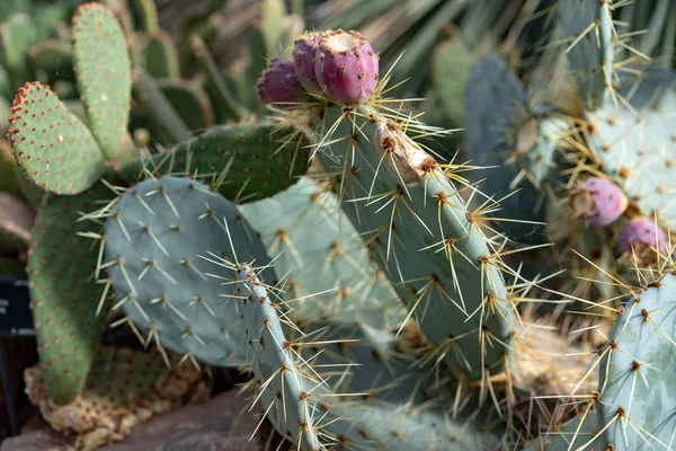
<question>Determine whether the ripe prickly pear fruit located at (346, 67) is positioned at a distance of less than 170 centimetres from the camera.</question>
<answer>Yes</answer>
<question>For this image, determine the depth of the green cactus pad located at (67, 289). [centimetres] Reply in plain English.</question>
<answer>Roughly 97.5 centimetres from the viewpoint.</answer>
<question>What's the camera depth reading for the spot at pixel (655, 356) in centimetres? Reply in plain English.</question>
<answer>It's 75.3 centimetres away.</answer>
<question>Looking at this photo, what's the depth of the spot at pixel (438, 315) in centimetres? Reply in plain English.</question>
<answer>I'd say 86.8 centimetres.</answer>
<question>How far is the spot at pixel (666, 342) from where the picture was taken in centimetres? Reply in plain English.</question>
<answer>Estimated at 75.7 centimetres.</answer>
<question>So how far away from us is the spot at pixel (258, 209) in this picture in centimetres? Reply in plain English.</question>
<answer>97.8 centimetres, roughly.</answer>
<question>how far away is the green cactus pad located at (67, 289) from the ripe prickly pear fruit located at (346, 67)
[centimetres] Reply in plain English.</question>
<answer>Looks like 36.4 centimetres.</answer>
